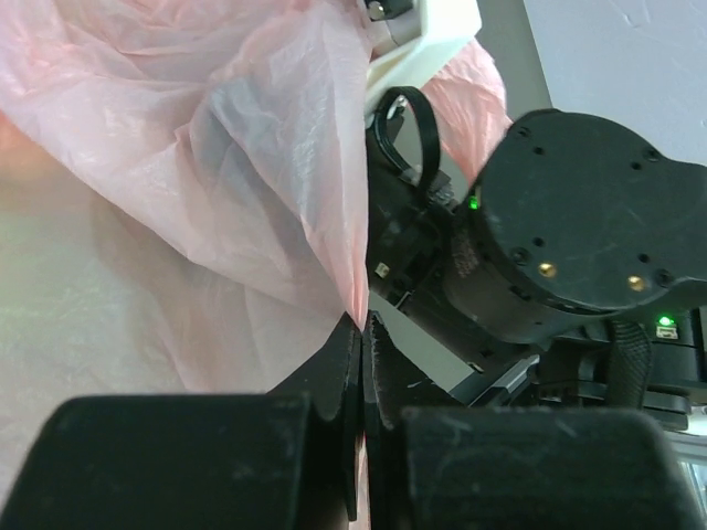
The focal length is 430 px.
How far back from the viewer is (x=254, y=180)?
167 millimetres

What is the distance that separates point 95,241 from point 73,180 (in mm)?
35

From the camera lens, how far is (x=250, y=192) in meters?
0.168

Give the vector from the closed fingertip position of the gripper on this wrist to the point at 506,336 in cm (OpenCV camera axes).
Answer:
(4.8, 0.4, -0.7)

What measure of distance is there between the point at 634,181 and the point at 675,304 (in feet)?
0.134

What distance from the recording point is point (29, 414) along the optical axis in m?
0.218

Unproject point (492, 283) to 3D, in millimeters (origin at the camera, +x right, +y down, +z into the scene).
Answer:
(37, 5, 121)

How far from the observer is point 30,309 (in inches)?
8.80

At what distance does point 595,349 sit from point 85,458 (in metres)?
0.182

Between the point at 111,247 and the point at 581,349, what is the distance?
0.243 meters

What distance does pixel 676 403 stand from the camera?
0.171m

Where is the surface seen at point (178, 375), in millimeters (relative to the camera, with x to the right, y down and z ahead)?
(-106, 65, 253)

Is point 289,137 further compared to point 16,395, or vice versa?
point 16,395

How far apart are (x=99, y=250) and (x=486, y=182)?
21.7 cm

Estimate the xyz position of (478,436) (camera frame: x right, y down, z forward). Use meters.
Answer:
(0.009, 0.013, 0.033)

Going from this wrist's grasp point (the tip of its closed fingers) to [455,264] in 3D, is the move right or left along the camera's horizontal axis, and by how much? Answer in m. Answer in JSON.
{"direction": "right", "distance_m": 0.031}

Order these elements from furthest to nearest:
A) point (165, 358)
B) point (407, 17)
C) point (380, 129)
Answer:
point (165, 358), point (380, 129), point (407, 17)

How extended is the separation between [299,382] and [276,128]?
0.095 m

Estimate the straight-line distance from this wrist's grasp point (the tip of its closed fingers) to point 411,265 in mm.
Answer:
40

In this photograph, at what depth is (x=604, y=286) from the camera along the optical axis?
0.104 metres

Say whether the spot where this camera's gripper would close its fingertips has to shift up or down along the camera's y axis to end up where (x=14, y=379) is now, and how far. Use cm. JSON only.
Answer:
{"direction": "down", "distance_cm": 3.9}

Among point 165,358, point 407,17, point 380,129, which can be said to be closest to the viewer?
point 407,17

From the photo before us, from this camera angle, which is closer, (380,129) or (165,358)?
(380,129)

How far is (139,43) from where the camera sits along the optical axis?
0.215 metres

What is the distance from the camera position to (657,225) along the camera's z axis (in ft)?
0.353

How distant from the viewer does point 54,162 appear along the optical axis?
22.9 centimetres

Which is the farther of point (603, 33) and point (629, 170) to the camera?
point (603, 33)
